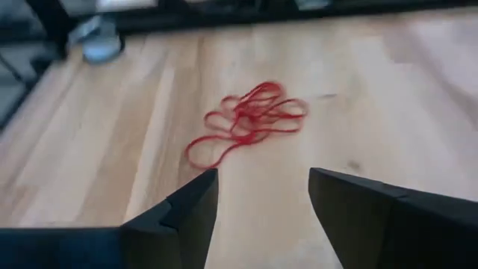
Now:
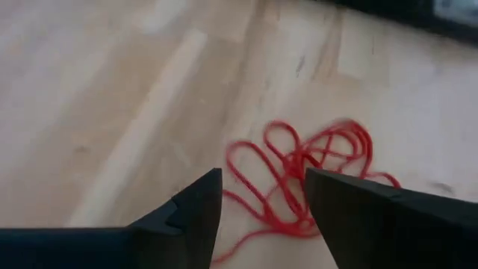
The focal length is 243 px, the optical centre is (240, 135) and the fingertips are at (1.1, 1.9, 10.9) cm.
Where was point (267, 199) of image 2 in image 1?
[231, 131]
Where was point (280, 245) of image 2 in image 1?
[244, 148]
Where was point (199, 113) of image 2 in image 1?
[182, 110]
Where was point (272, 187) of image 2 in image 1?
[232, 125]
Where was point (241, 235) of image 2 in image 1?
[223, 150]
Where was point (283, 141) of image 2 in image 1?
[232, 104]
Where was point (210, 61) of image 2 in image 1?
[180, 82]
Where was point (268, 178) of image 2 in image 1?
[229, 123]
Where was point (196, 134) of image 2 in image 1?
[184, 119]
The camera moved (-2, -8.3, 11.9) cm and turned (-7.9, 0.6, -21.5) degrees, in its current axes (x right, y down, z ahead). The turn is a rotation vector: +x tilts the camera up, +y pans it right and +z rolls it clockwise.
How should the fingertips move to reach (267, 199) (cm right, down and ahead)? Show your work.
Match in image 1: (231, 131)
Lens distortion: small
Without the rotation = (231, 131) rotated by (7.9, -0.6, 21.5) degrees = (237, 94)
Disparity in y = 94 - 199 = -105 px
Pixels from centre = 94 - 135 = -41 px
Depth = (focal length × move down - pixels from centre × move ahead) / disparity = (243 × (-8.3) - (-41) × 11.9) / (-105) = (-2016.9 - (-487.9)) / (-105) = -1529 / (-105) = 14.6 cm
Right of the camera = (x - centre x) × depth / focal length = (267 - 240) × 14.6 / 243 = 1.6 cm
Down from the camera = (y - centre y) × depth / focal length = (199 - 135) × 14.6 / 243 = 3.8 cm
Offset = (right, down, depth) - fingertips = (1.6, 3.8, 14.6) - (1.1, 1.9, 10.9) = (0.5, 1.9, 3.7) cm
If I closed now, would that point be between the fingertips? no
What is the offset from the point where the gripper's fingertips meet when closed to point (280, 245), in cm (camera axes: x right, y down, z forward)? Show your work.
Match in image 1: (244, 148)
Lens distortion: small
Without the rotation = (244, 148) rotated by (7.9, -0.6, 21.5) degrees = (243, 115)
Disparity in y = 115 - 245 = -130 px
Pixels from centre = 115 - 135 = -20 px
Depth = (focal length × move down - pixels from centre × move ahead) / disparity = (243 × (-8.3) - (-20) × 11.9) / (-130) = (-2016.9 - (-238)) / (-130) = -1778.9 / (-130) = 13.7 cm
Right of the camera = (x - centre x) × depth / focal length = (280 - 240) × 13.7 / 243 = 2.3 cm
Down from the camera = (y - centre y) × depth / focal length = (245 - 135) × 13.7 / 243 = 6.2 cm
Offset = (right, down, depth) - fingertips = (2.3, 6.2, 13.7) - (1.1, 1.9, 10.9) = (1.2, 4.3, 2.8) cm
If I closed now, would that point be between the fingertips? no
